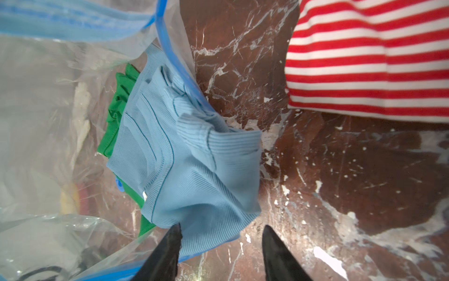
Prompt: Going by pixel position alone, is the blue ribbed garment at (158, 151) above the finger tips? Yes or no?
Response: yes

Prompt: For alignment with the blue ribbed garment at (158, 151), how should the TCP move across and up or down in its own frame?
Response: 88mm left / 24mm down

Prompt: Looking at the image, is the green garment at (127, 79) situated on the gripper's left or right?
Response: left

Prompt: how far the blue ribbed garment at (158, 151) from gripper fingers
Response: 159mm

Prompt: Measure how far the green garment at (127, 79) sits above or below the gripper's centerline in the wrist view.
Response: 52mm up

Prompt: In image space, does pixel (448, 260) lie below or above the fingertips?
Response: below

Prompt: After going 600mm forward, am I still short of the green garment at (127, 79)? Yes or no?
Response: no

